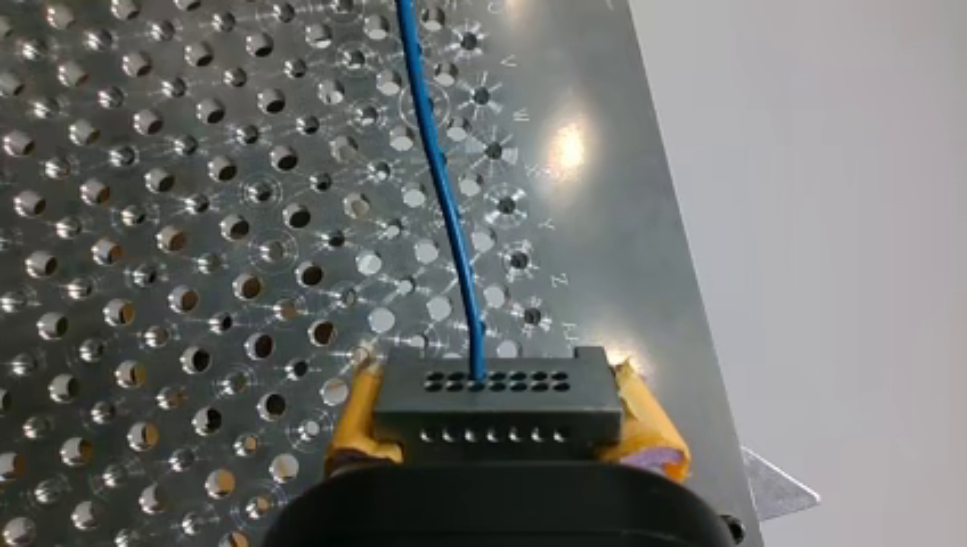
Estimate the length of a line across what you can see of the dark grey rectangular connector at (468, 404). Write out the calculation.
Physical span ≈ 4.1 cm
Edge pixels: (377, 404), (619, 404)
Span in the image = 619 - 377 = 242 px
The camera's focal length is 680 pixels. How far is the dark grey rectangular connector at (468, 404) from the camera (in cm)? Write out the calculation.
Depth = focal length · physical span / span in the image = 680 · 4.1 / 242 = 11.5 cm
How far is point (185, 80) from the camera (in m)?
0.230
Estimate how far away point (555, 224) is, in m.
0.242
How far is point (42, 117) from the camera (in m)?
0.223
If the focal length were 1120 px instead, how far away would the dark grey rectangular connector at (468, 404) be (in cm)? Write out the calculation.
Depth = focal length · physical span / span in the image = 1120 · 4.1 / 242 = 19.0 cm
